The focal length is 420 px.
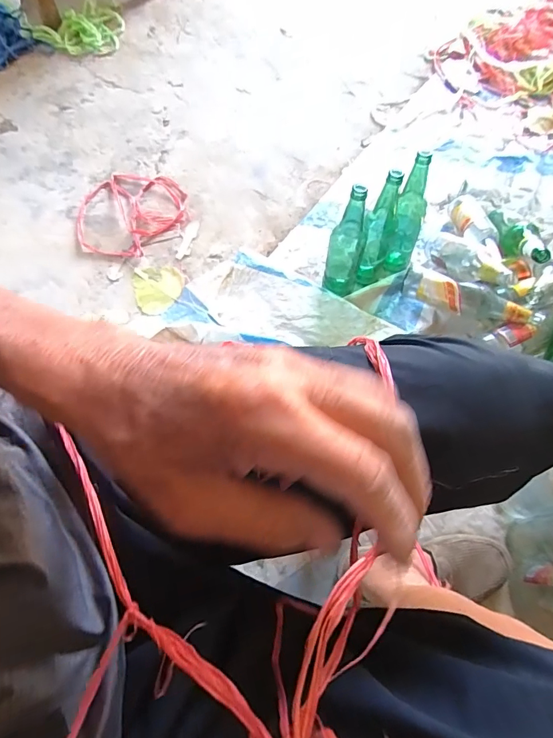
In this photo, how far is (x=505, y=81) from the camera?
1.28 metres

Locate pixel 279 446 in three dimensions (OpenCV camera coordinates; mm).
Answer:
(1, 27, 142)

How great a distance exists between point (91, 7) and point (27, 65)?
33.0 centimetres

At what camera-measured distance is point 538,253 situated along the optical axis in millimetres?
789

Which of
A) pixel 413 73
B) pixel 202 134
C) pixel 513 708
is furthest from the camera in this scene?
pixel 413 73

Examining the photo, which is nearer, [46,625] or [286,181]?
[46,625]

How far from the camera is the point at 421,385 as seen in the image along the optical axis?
256 millimetres

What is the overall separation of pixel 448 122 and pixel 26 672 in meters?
1.45

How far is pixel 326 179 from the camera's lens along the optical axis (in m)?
1.10

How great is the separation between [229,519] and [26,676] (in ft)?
0.53

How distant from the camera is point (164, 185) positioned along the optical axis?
3.473 ft

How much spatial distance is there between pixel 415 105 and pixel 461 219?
0.51m

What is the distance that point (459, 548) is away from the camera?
2.170 ft

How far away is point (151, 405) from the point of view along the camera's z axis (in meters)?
0.16

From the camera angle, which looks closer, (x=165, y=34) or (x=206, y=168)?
(x=206, y=168)

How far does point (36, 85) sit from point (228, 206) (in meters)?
0.86

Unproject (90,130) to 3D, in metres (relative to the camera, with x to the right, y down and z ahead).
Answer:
(-0.530, -0.676, 1.182)

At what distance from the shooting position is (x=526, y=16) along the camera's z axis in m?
1.34

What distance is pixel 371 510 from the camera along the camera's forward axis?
0.15m

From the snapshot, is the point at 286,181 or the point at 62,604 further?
the point at 286,181

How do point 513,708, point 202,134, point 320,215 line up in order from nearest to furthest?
point 513,708 → point 320,215 → point 202,134

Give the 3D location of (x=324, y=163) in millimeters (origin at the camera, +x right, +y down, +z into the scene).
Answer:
(128, -544, 1100)

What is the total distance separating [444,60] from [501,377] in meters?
1.51
